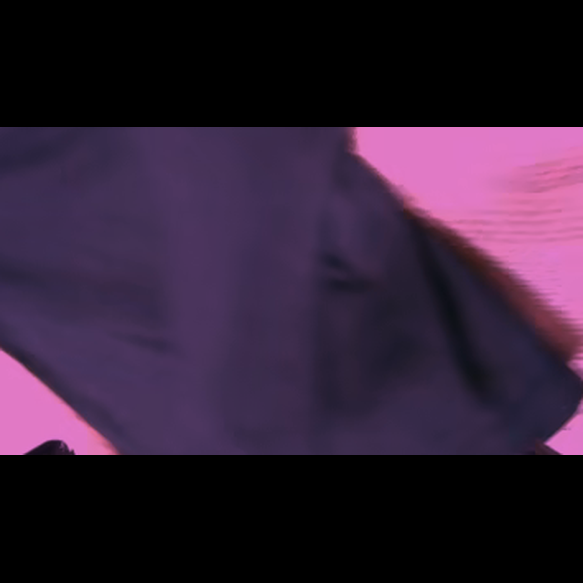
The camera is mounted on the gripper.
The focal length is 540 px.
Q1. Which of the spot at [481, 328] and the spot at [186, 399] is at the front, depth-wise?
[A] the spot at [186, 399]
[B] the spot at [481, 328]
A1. B

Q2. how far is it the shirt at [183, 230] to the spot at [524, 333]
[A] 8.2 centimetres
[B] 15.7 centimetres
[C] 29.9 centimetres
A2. B

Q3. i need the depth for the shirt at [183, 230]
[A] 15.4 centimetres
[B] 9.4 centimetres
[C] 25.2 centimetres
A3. C

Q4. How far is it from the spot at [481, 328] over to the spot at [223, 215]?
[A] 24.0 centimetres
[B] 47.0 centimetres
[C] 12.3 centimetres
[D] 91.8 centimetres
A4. C

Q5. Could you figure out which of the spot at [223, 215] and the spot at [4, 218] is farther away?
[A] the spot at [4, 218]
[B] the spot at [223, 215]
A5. A

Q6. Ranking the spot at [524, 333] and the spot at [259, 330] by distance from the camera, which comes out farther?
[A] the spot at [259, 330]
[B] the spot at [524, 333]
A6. A

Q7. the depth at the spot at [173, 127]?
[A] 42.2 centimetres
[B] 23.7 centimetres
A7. B

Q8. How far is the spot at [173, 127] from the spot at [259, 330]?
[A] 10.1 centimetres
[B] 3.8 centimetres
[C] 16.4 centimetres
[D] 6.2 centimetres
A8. A

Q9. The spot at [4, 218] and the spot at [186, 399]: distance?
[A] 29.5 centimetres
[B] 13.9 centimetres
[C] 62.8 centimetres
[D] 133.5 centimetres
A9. B

